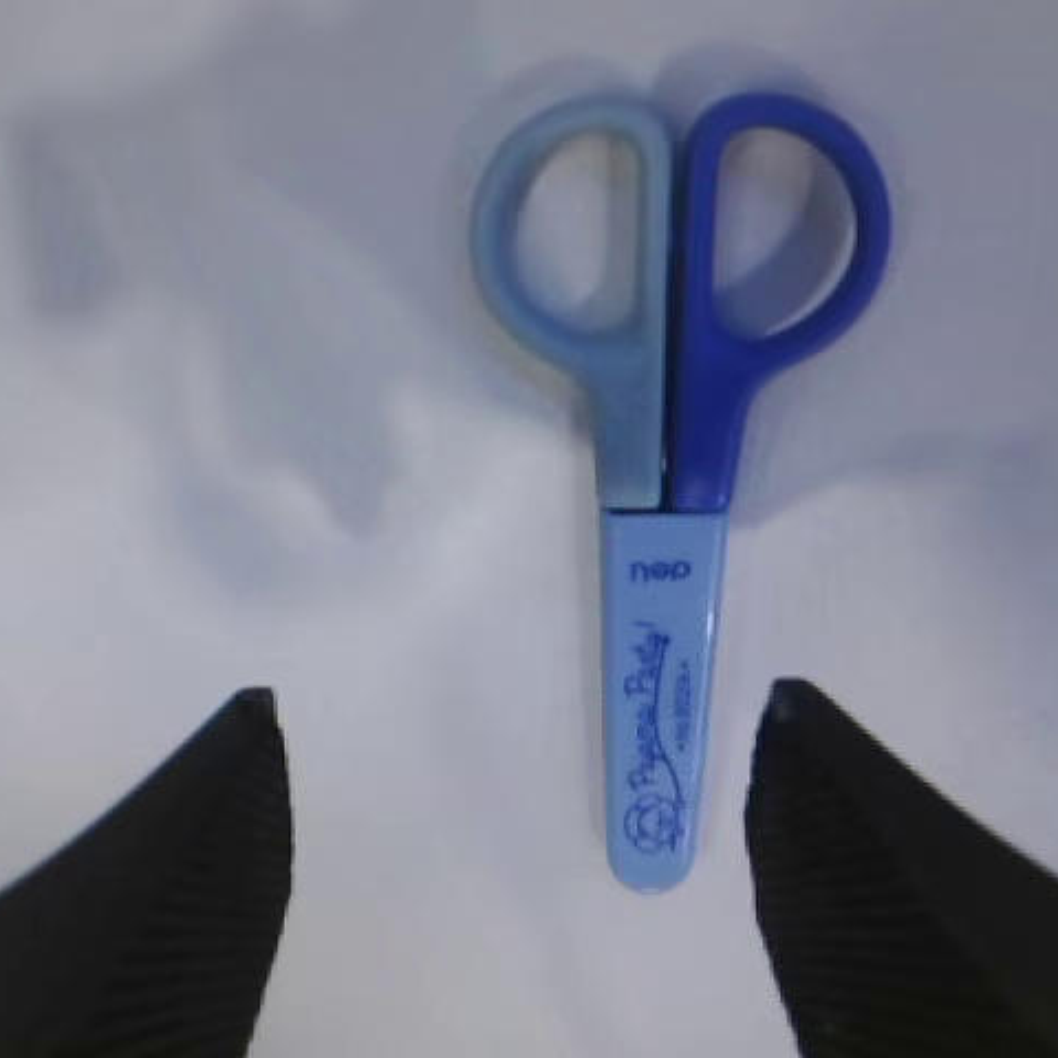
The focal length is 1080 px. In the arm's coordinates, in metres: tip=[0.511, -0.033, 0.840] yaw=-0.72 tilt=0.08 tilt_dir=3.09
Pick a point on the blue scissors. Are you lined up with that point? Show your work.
Blue scissors: at (668, 519)
Going straight down, the gripper lands at: (524, 522)
Gap right in the image ~ 0.021 m
Gap up in the image ~ 0.005 m
Image right, in the arm's axes = (cos(yaw), sin(yaw)) = (cos(-0.72), sin(-0.72)) = (0.752, -0.659)
Image up, in the arm's axes = (-sin(yaw), cos(yaw)) = (0.659, 0.752)
Move = gap right * image right + gap up * image up = 0.021 * (0.752, -0.659) + 0.005 * (0.659, 0.752) = (0.019, -0.010) m
New position = tip + move = (0.511, -0.033) + (0.019, -0.010) = (0.530, -0.043) m
Length of the move = sqrt(0.019**2 + (-0.010)**2) = 0.021 m
Lined up (within 0.02 m)? 0.021 >= 0.02, so no
